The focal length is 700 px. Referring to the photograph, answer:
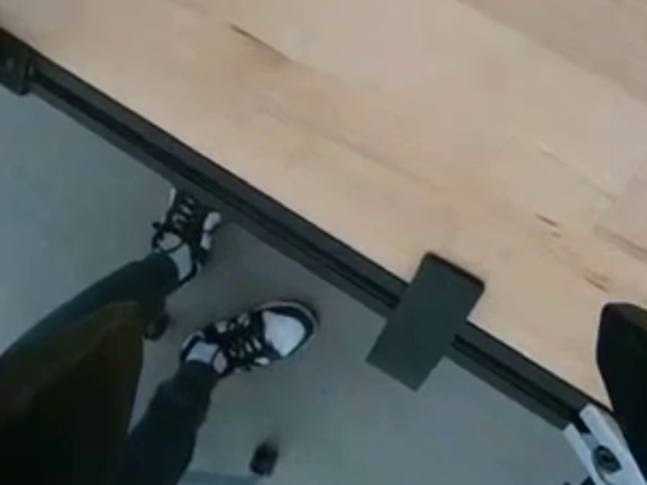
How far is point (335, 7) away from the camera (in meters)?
0.243

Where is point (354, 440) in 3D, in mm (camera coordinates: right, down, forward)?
(49, 313, 1125)

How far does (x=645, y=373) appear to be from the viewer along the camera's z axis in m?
0.095

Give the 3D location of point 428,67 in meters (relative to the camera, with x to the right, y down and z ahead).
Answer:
(0.036, -0.060, 0.240)

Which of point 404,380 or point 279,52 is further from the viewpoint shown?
point 404,380

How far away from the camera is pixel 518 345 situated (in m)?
0.275

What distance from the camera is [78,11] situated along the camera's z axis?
0.938 ft

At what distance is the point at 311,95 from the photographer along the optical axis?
26.2cm

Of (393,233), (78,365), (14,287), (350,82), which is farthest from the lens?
(14,287)

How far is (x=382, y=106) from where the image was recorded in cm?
25.2

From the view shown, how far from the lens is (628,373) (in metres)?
0.100

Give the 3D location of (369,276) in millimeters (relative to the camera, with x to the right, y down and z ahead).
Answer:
(19, 14, 288)

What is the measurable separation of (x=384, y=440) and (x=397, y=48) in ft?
3.088

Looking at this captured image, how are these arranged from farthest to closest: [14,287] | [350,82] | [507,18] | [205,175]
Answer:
[14,287] > [205,175] > [350,82] > [507,18]

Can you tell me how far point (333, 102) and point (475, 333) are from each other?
0.105m

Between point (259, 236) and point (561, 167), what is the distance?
12.7 centimetres

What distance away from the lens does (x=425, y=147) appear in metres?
0.253

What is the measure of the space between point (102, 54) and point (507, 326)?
0.653 ft

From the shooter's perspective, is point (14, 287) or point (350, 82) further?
point (14, 287)

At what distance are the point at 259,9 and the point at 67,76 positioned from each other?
102mm

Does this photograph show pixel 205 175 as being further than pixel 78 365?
Yes

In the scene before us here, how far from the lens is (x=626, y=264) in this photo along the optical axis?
24.4 centimetres

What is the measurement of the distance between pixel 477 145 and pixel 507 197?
0.022 m
